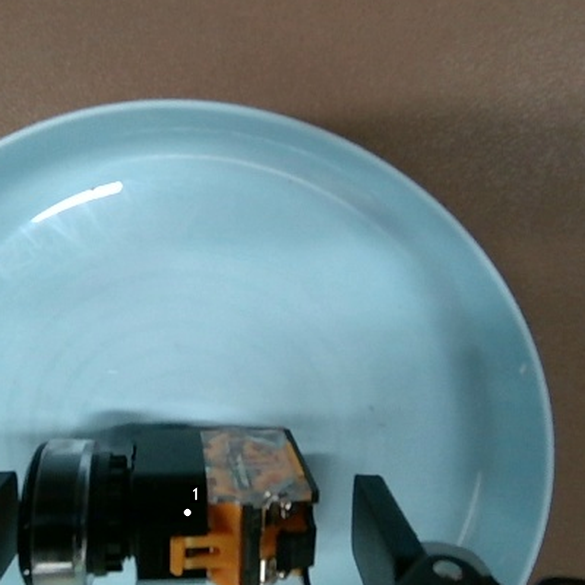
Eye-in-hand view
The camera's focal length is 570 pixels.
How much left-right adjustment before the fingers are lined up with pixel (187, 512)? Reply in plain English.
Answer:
0.003 m to the right to line up with pixel (187, 512).
